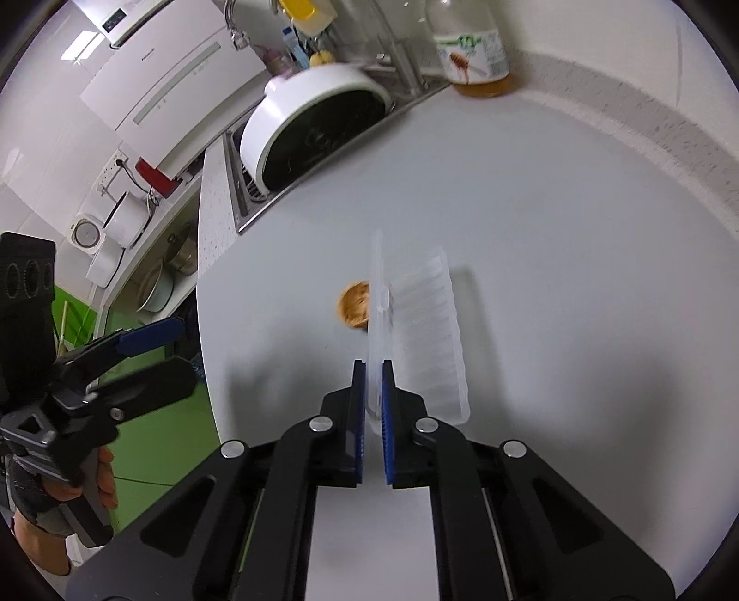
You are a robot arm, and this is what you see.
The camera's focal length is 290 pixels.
### Looking at this photo, is the surface at (278, 196) or the surface at (574, 290) farther from where the picture was taken?
The surface at (278, 196).

### need distance the surface at (585, 148) to the surface at (278, 196)
37.0 cm.

### please estimate depth for the surface at (558, 136)
21.0 cm.

### Is the surface at (271, 127) nearer to the camera than the surface at (163, 272), or the other way round?
The surface at (271, 127).

### How far from the camera would you say the surface at (320, 81) is?
24.8 cm.

### What's the z-distance of the surface at (585, 148) from the camera?
19.0 cm.

### Compute the norm of the vector from the surface at (271, 127) to the surface at (320, 81).
7.8 cm.

